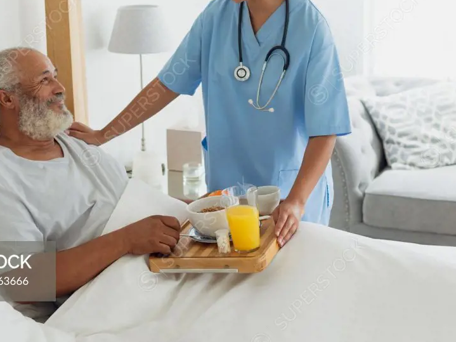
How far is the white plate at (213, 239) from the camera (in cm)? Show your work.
Edge pixels: (183, 234), (262, 223)
Actual size ≈ 20.4 cm
Apparent size = √((262 - 183)² + (234 - 223)²) = 80 px
Focal length ≈ 690 px
Depth = focal length × actual size / apparent size = 690 × 20.4 / 80 = 175.9 cm
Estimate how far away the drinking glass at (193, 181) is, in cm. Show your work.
Edge pixels: (193, 161), (194, 199)
Actual size ≈ 16.2 cm
Apparent size = √((194 - 193)² + (199 - 161)²) = 38 px
Depth = focal length × actual size / apparent size = 690 × 16.2 / 38 = 294.2 cm
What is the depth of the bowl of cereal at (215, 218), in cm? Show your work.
Edge pixels: (189, 204), (238, 203)
Actual size ≈ 12.4 cm
Apparent size = √((238 - 189)² + (204 - 203)²) = 49 px
Depth = focal length × actual size / apparent size = 690 × 12.4 / 49 = 174.6 cm
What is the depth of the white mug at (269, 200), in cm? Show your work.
Edge pixels: (268, 185), (268, 215)
Actual size ≈ 8.1 cm
Apparent size = 215 - 185 = 30 px
Depth = focal length × actual size / apparent size = 690 × 8.1 / 30 = 186.3 cm
